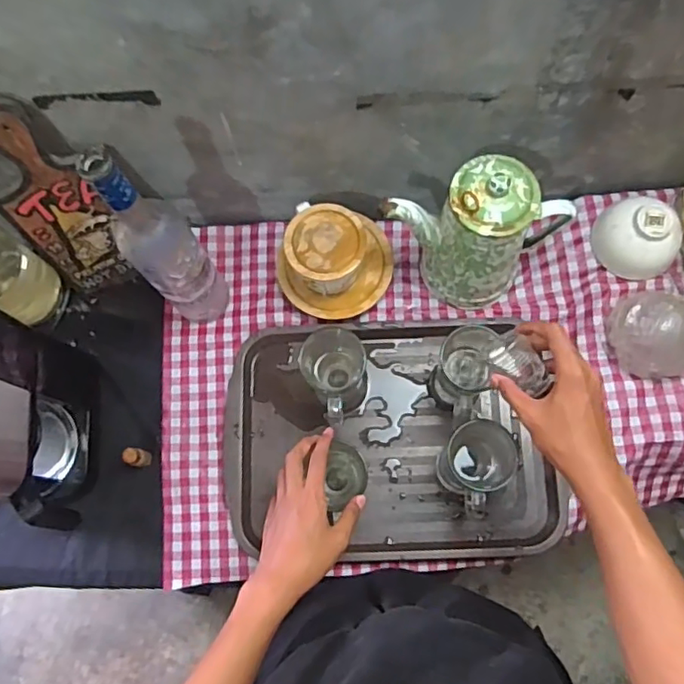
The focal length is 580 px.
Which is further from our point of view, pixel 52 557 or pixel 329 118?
pixel 52 557

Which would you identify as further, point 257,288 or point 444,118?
point 257,288

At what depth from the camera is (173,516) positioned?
0.75 m

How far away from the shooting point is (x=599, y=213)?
0.80 metres

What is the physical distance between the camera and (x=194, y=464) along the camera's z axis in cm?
76.4

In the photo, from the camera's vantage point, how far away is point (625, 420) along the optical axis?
2.356 ft

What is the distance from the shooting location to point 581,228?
798 millimetres

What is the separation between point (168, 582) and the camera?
73.3 centimetres

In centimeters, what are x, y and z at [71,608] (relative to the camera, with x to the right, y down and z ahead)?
(-65.6, 64.9, 140.1)

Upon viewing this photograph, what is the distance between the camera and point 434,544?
0.71 metres

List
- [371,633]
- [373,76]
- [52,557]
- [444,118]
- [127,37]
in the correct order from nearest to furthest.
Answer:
[371,633] → [127,37] → [373,76] → [444,118] → [52,557]

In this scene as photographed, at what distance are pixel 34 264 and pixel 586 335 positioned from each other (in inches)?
29.67

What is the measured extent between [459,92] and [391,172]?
165 millimetres

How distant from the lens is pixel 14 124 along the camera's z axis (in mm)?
624

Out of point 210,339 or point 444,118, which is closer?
point 444,118

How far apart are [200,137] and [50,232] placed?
226 mm

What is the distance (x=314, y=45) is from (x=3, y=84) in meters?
0.31

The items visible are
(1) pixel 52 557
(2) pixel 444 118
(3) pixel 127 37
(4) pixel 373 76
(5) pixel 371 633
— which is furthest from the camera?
(1) pixel 52 557

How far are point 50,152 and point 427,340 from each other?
19.81 inches

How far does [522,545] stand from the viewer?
69.8 cm

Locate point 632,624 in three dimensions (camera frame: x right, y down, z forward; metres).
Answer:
(0.214, 0.208, 0.413)

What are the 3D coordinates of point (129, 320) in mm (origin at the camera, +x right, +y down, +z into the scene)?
(-306, -30, 854)

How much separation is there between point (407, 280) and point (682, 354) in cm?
36.0
